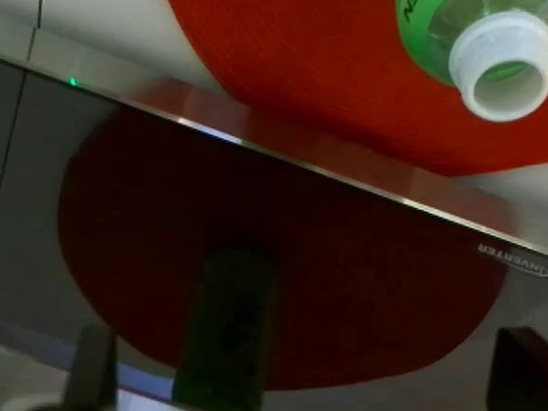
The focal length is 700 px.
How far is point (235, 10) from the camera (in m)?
0.46
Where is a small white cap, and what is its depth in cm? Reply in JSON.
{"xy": [511, 36], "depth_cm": 22.4}
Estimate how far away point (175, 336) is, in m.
0.34
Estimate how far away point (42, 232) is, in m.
0.37
